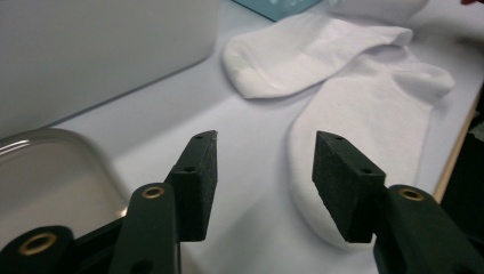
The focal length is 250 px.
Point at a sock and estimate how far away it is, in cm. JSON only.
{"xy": [370, 105], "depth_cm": 19.5}
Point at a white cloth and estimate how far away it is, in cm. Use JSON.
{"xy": [392, 11], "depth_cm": 26.5}
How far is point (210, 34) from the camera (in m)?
0.19
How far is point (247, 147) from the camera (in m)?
0.16
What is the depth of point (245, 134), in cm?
16.7
